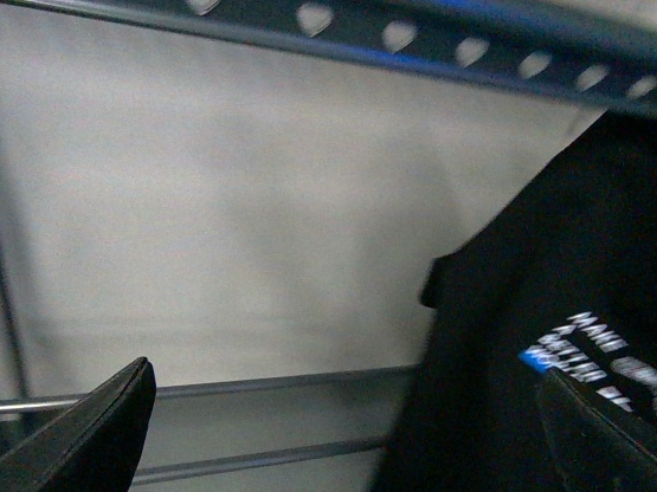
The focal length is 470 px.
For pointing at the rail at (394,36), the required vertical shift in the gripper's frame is up.
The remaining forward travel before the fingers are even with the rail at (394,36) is 9.5in.
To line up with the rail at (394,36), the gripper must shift right.
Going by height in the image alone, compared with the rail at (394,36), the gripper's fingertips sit lower.
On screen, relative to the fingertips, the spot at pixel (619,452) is lower.
